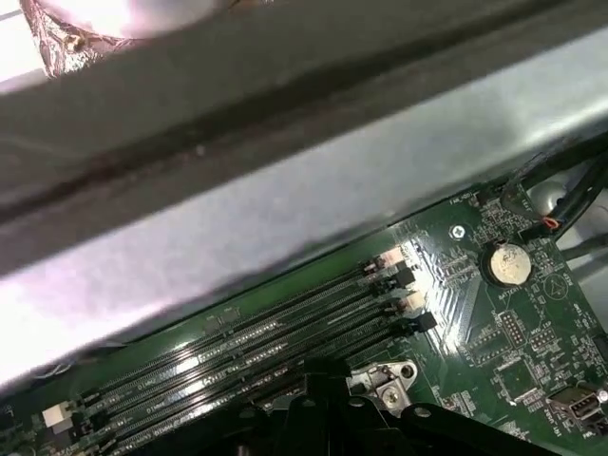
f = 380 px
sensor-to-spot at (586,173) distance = 205 millimetres
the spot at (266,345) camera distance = 169 millimetres
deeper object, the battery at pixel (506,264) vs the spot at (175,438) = The battery at pixel (506,264)
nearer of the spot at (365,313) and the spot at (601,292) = The spot at (365,313)
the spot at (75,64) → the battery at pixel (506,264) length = 251 millimetres
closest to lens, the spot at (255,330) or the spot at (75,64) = The spot at (255,330)
